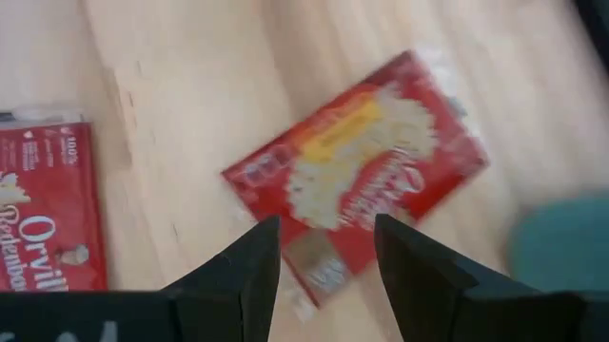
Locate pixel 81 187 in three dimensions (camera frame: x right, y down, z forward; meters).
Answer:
(-0.130, 0.009, 0.180)

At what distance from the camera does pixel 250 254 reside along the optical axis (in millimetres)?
74

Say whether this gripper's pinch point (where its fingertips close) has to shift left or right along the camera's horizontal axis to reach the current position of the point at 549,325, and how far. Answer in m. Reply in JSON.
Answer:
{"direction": "right", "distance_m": 0.023}

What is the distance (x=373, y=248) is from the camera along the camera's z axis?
0.20 meters

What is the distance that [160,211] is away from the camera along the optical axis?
7.71 inches

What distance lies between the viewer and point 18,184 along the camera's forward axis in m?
0.17

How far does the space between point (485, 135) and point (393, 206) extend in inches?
4.11

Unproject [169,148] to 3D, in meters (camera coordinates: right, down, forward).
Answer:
(-0.088, -0.016, 0.203)

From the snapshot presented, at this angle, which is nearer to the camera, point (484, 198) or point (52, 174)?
point (52, 174)

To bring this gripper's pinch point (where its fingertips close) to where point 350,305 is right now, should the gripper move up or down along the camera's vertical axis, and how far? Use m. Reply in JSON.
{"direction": "down", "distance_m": 0.069}

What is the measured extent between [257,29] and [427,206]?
17.6cm

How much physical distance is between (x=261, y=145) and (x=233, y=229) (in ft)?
0.19

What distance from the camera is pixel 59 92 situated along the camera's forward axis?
0.20 metres

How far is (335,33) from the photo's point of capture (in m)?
0.24

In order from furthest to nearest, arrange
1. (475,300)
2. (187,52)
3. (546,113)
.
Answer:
(546,113) > (187,52) > (475,300)

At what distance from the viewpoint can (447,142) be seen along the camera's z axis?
219 millimetres

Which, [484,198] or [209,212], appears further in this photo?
[484,198]

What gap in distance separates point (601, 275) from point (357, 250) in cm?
18.1

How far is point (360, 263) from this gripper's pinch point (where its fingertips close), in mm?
107

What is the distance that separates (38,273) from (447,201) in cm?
26.0

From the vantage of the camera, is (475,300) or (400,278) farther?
(400,278)

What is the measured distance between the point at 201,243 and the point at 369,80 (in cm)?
15.8

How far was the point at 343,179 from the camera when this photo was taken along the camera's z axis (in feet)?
0.67

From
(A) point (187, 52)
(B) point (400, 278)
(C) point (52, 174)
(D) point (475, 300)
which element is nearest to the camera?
(D) point (475, 300)

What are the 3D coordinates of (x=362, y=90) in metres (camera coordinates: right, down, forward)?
(0.042, -0.057, 0.214)

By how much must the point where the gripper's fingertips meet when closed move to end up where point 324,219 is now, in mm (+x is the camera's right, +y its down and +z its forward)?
(4, 12, 92)

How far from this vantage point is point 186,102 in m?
0.21
